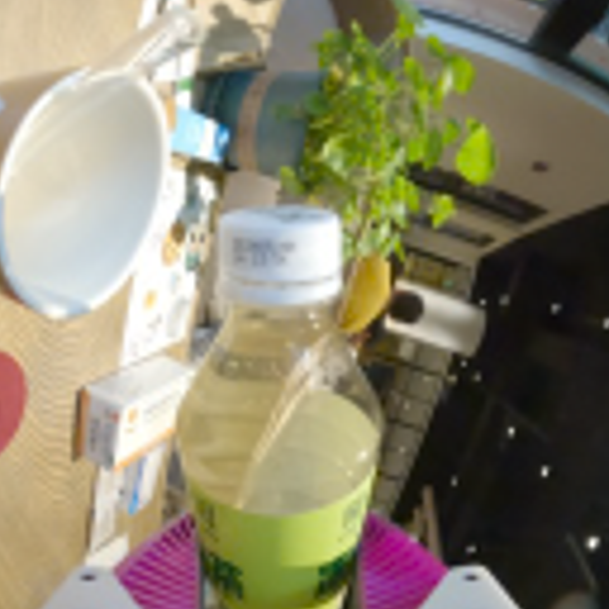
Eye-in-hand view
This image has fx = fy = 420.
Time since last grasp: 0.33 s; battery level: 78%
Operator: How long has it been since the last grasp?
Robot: 0.33 s
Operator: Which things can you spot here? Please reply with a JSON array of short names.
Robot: ["capped bottle", "leafy green plant", "white open container", "blue cylindrical container", "small white box", "white cylindrical object", "pink ribbed gripper fingers"]
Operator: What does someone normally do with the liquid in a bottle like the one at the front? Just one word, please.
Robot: Drinking
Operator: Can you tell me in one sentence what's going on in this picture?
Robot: A clear bottle with a white cap and a green label is seen up close between pink gripper fingers, with a leafy plant, a white container and assorted items behind it.
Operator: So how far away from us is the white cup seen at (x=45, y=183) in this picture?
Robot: about 15.4cm
